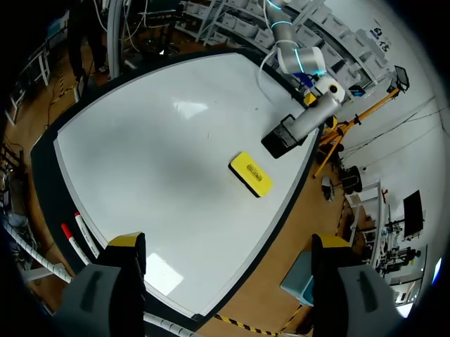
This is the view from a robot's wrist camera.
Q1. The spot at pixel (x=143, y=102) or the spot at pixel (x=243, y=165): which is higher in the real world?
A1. The spot at pixel (x=243, y=165)

